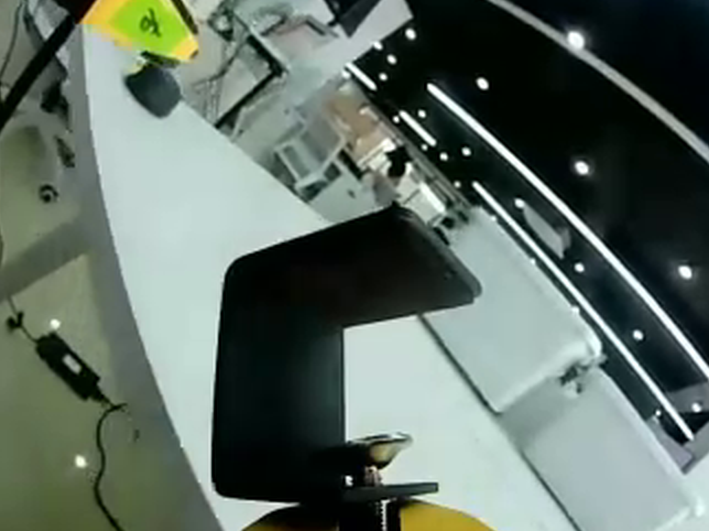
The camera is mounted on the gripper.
Of point (540, 25) and point (509, 283), which lies nearer to the camera?
point (509, 283)
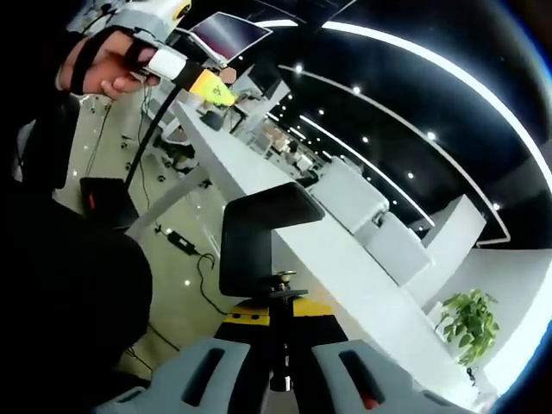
Of point (283, 284) and point (348, 210), which lies nearer to the camera?
point (283, 284)
